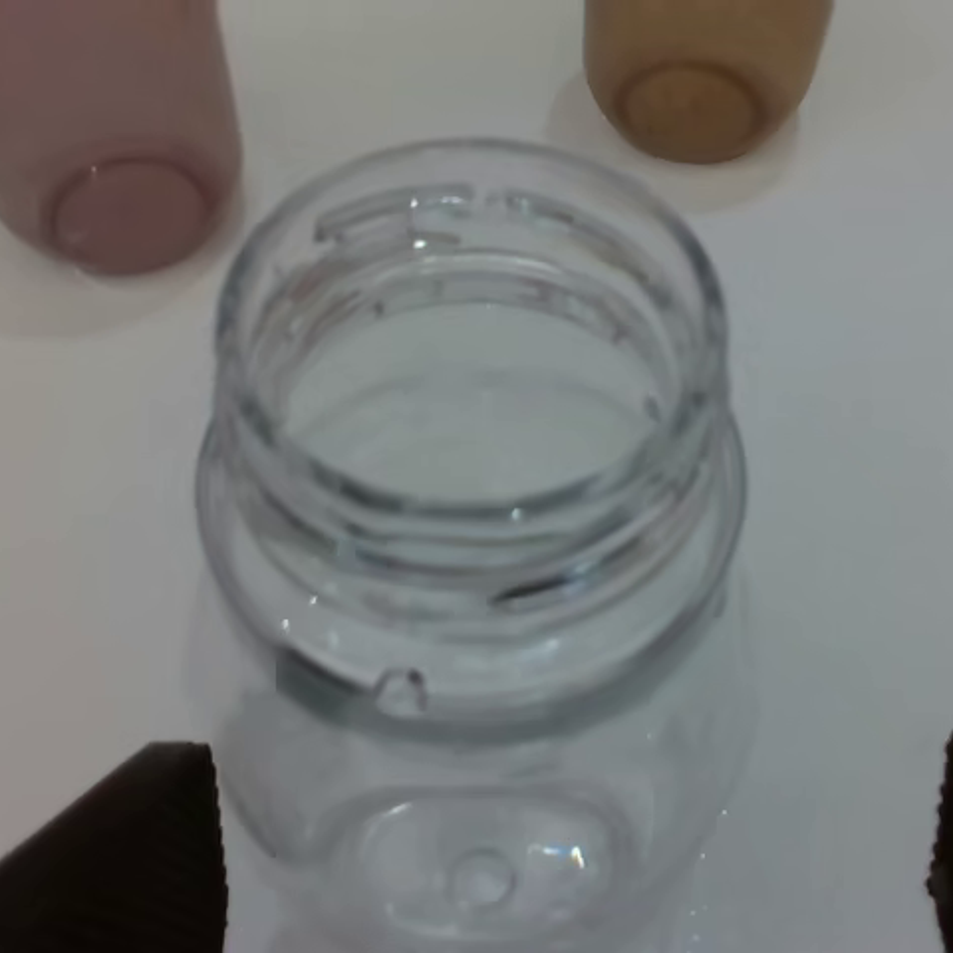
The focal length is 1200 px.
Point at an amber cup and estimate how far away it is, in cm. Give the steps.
Position in the image: (699, 70)
Opposite edges: (588, 81), (811, 81)
Size in pixels = 811 − 588 = 223 px
Real size ≈ 6.0 cm
Distance from the camera = focal length × real size ÷ size in pixels = 1200 × 6.0 ÷ 223 = 32.3 cm
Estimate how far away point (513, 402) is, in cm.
28.5
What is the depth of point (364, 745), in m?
0.233
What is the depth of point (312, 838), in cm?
22.3
